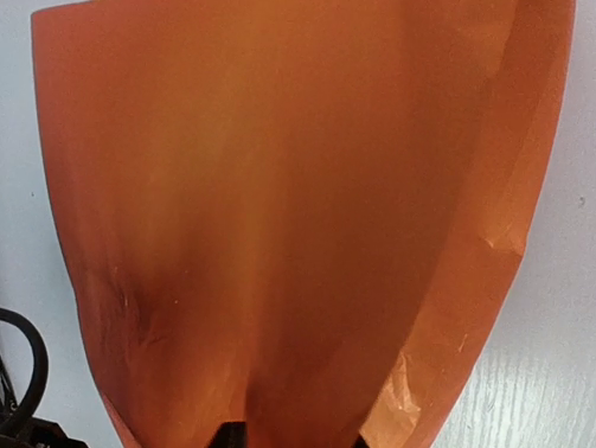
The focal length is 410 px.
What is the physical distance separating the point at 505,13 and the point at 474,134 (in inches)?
1.85

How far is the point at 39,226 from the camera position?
1.007ft

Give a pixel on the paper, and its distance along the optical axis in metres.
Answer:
(294,208), 0.155 metres

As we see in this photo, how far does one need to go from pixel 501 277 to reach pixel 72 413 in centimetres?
36.6

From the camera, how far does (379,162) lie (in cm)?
14.3

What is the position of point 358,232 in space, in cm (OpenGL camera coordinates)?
(2.2, -0.3, -14.7)

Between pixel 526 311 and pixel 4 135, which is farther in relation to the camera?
pixel 4 135

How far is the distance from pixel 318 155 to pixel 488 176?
6.2cm

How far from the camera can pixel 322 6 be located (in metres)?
0.145

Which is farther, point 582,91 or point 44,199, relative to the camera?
point 44,199

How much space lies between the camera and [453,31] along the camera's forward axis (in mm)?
127

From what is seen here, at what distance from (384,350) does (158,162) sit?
0.432 ft

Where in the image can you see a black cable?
(44,365)

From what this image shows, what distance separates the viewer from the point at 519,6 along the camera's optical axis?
0.384ft

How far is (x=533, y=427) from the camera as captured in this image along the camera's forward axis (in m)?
0.128

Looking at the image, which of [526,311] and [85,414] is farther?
[85,414]

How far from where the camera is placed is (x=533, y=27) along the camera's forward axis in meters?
0.117

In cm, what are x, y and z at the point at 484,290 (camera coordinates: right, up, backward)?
(6.7, -2.4, -13.6)

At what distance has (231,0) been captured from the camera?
0.160 metres
